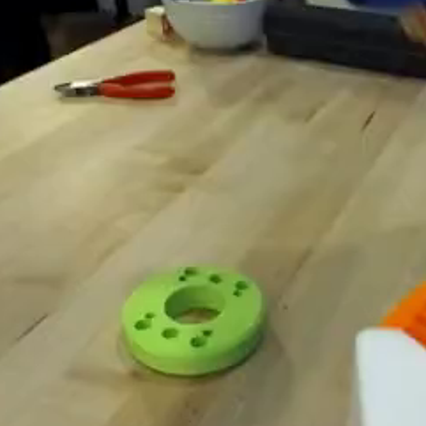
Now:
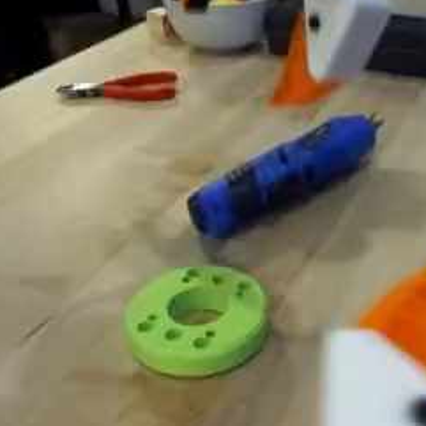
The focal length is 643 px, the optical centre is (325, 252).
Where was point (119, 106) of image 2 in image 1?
[116, 105]
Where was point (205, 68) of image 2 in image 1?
[204, 67]
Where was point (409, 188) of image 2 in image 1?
[406, 188]
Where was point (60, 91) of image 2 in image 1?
[58, 89]
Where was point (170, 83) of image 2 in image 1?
[168, 82]
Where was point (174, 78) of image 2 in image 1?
[171, 77]
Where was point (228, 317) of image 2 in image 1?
[226, 316]
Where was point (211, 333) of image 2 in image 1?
[208, 331]
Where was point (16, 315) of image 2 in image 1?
[13, 312]
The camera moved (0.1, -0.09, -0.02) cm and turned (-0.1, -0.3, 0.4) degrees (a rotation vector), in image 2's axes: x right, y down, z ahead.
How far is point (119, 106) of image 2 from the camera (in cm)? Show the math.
In image 1: (116, 105)
Lens distortion: small
Corrected for the turn = (116, 105) rotated by (0.1, 0.3, -0.4) degrees = (119, 106)
Shift in x = 119 - 119 = 0 px, too small to triangulate
Depth ≈ 70.7 cm
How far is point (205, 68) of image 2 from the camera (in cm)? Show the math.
In image 1: (204, 67)
Lens distortion: small
Corrected for the turn = (204, 67) rotated by (0.1, 0.3, -0.4) degrees = (206, 67)
Shift in x = 206 - 205 = 1 px, too small to triangulate
Depth ≈ 81.0 cm
